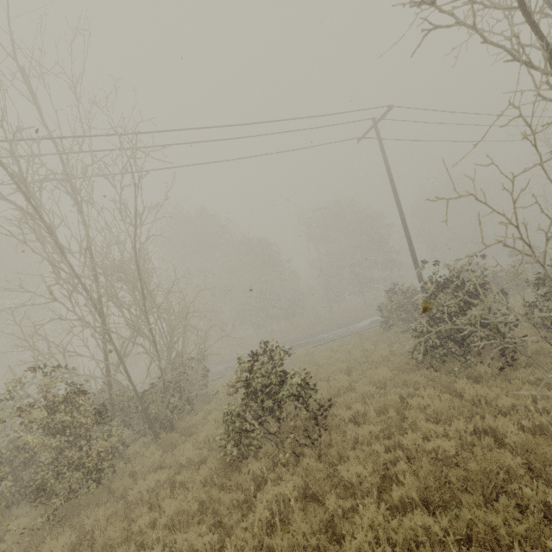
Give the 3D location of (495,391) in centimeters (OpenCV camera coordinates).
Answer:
(568, 298, 714)

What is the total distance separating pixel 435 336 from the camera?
9680 mm

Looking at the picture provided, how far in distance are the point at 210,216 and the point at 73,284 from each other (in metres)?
27.4

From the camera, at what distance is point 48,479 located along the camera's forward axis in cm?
639

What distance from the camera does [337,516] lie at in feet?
15.3

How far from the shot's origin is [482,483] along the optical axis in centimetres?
444

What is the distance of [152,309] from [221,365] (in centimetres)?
1064

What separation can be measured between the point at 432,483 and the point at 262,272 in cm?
2865

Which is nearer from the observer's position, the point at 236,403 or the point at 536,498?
the point at 536,498

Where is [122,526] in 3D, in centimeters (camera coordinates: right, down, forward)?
(-300, 490, 540)

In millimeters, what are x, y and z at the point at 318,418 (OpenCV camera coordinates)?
(1117, 3733, 7219)

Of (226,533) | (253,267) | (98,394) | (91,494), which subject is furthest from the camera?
(253,267)

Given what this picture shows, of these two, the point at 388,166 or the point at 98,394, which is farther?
the point at 388,166

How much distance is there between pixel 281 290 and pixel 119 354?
29187 mm

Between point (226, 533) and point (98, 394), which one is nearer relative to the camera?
point (226, 533)

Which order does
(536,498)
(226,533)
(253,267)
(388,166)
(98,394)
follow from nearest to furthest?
(536,498) → (226,533) → (98,394) → (388,166) → (253,267)

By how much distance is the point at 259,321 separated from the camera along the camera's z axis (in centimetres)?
3225

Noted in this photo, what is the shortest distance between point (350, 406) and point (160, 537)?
5730 mm

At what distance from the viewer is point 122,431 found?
9289 millimetres

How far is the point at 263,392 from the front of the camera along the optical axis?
23.8 ft

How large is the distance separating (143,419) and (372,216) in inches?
1331

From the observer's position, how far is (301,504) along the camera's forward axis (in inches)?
216
